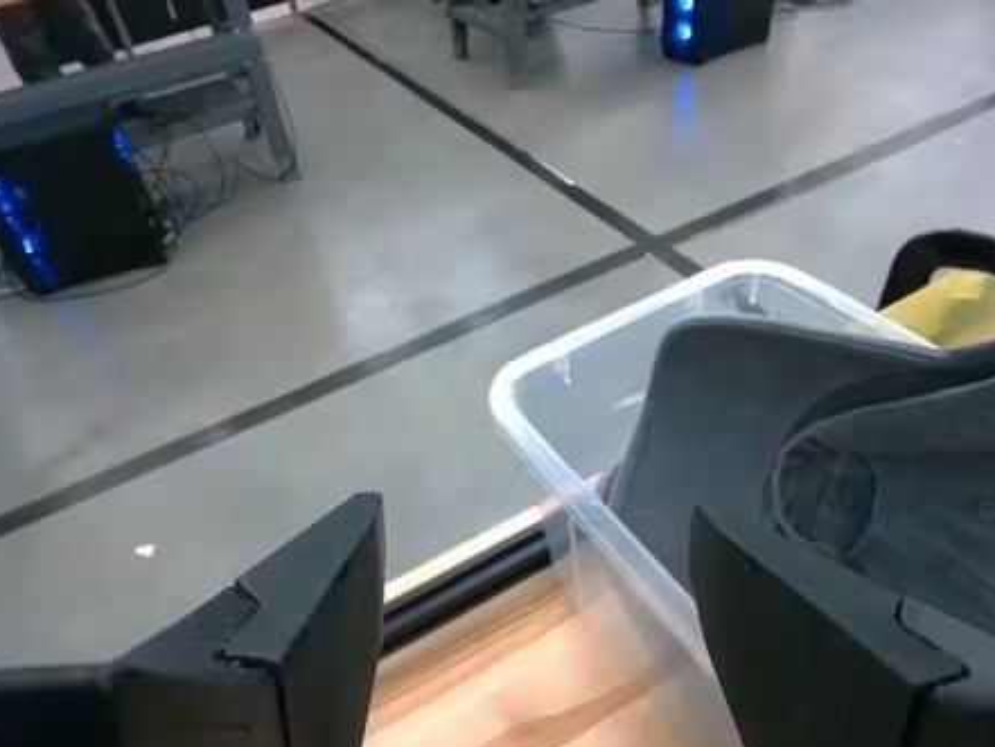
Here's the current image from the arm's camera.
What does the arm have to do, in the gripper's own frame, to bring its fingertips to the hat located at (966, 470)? 180 mm right; 67 mm down; 173 mm forward
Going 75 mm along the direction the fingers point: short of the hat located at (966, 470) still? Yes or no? yes
